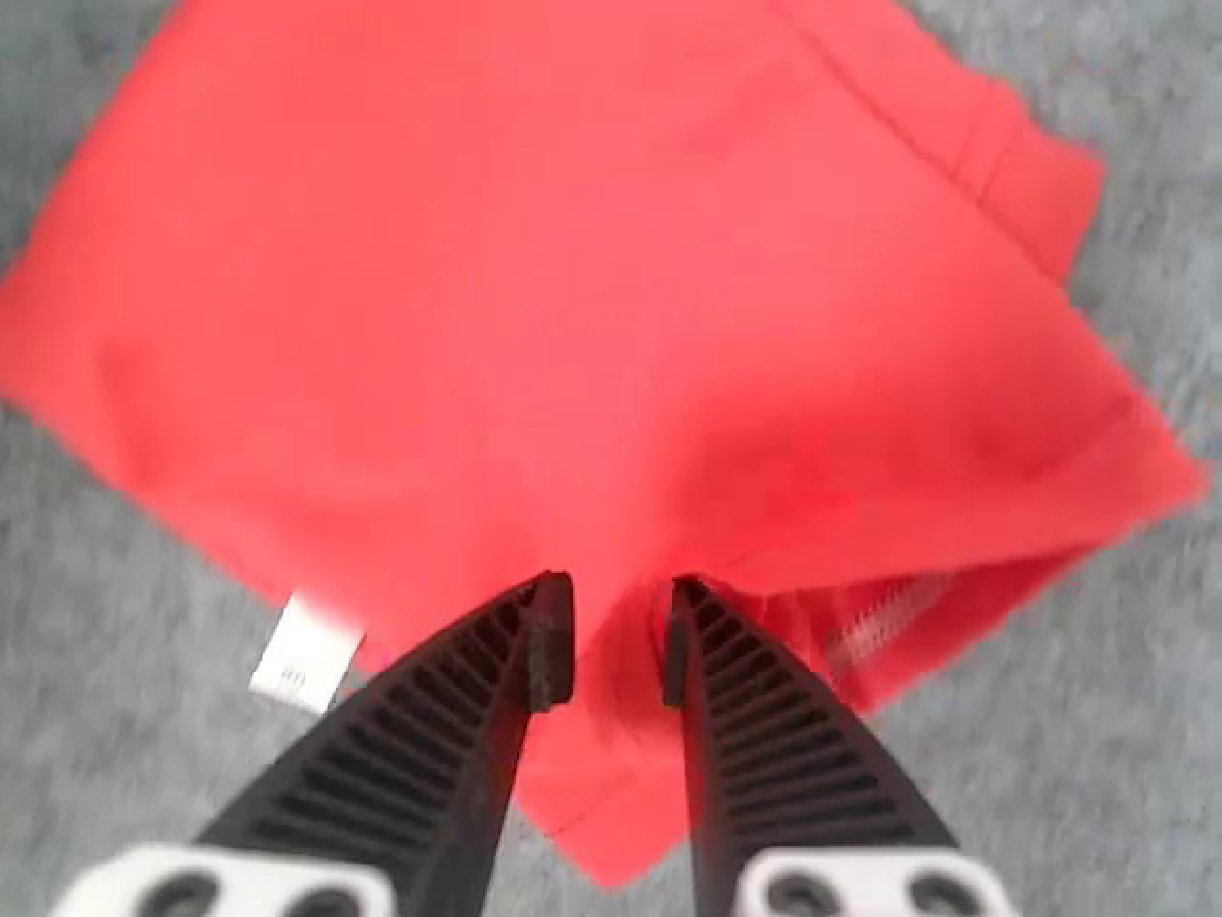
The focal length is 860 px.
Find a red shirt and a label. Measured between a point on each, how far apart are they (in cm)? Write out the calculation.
Red shirt: pixel (575, 287), depth ≈ 17.1 cm
Label: pixel (302, 660), depth ≈ 18.1 cm
Offset in the image plane ≈ 9.6 cm
Depth offset = 18.1 - 17.1 = 1.0 cm
Total distance = √(offset in the image plane² + depth offset²) = √(9.6² + 1.0²) = 9.7 cm
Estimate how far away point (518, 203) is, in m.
0.168
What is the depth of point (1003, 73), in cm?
17.5
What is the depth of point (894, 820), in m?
0.082
